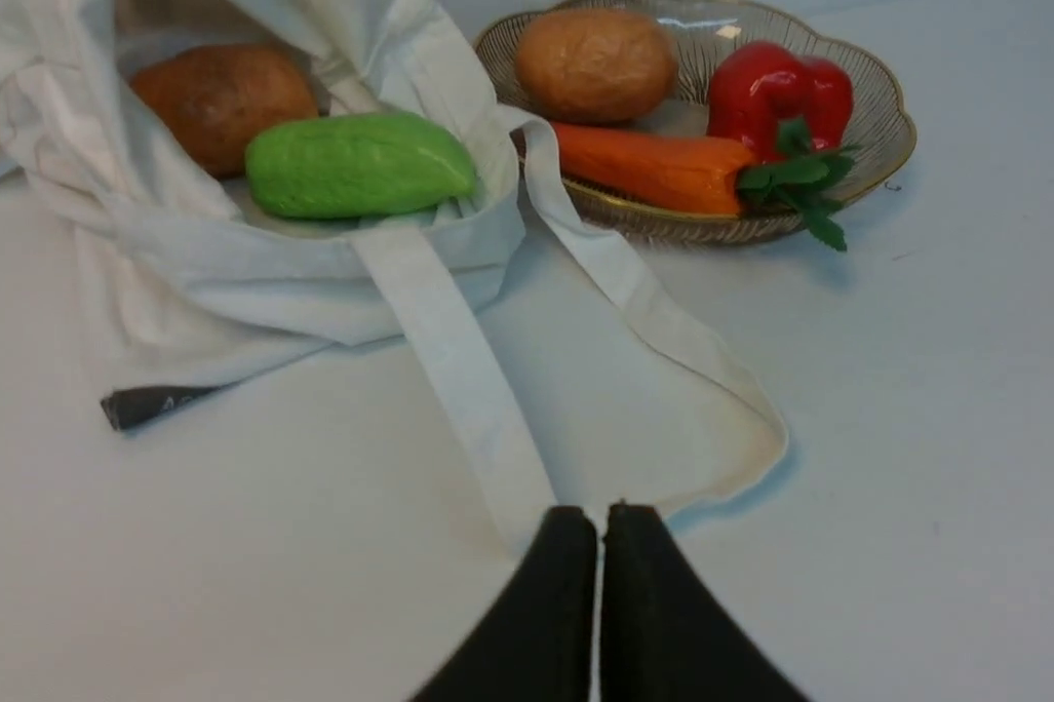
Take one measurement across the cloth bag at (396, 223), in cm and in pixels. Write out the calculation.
Actual span ~ 18.9 cm
Edge pixels: (186, 404), (525, 113)
Span in the image = sqrt((525 - 186)**2 + (404 - 113)**2) = 447 px
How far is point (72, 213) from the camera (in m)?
0.385
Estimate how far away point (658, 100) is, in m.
0.517
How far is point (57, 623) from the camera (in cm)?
29.1
